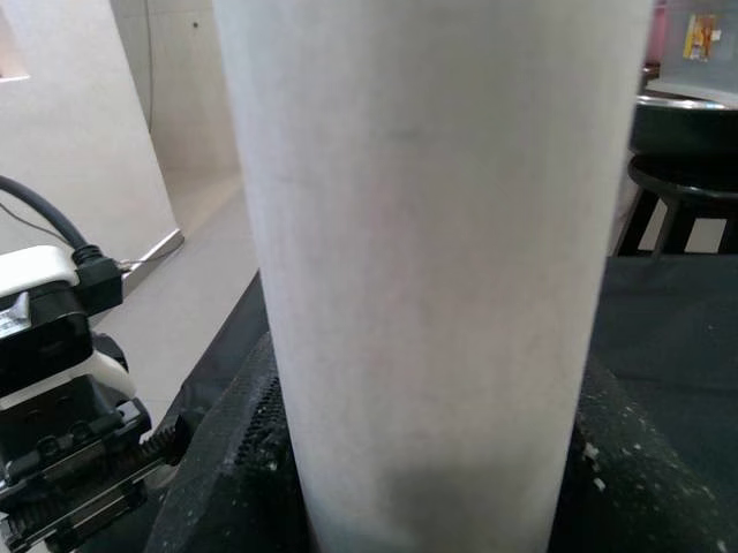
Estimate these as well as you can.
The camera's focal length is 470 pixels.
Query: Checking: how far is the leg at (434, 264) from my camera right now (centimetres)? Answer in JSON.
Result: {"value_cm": 5.1}
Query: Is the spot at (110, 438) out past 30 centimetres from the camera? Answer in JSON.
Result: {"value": false}
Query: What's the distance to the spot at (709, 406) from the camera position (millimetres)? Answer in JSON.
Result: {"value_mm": 298}
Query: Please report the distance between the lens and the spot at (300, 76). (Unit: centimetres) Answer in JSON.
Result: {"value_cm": 4.6}
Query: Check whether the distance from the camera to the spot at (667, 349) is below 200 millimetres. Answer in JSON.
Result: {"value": false}
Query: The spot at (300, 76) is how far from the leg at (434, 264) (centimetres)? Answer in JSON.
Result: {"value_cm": 2.4}
